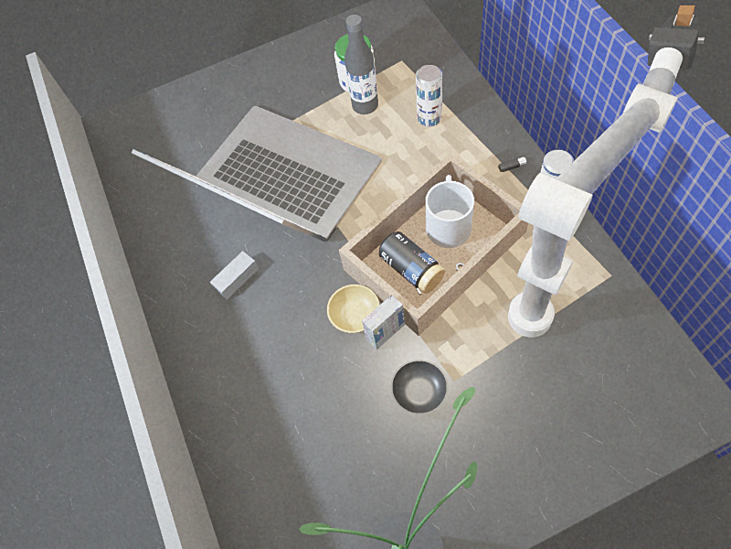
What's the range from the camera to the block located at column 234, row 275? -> 1.22m, roughly.
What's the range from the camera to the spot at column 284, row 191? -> 1.33m, roughly.
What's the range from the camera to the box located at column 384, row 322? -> 1.10m, roughly.
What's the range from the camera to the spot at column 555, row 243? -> 0.81m, roughly.
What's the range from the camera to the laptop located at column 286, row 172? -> 1.35m, roughly.
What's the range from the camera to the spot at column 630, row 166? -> 1.46m, roughly.
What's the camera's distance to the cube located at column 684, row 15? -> I'd say 1.11m.
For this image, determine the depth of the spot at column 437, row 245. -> 1.25m or so.
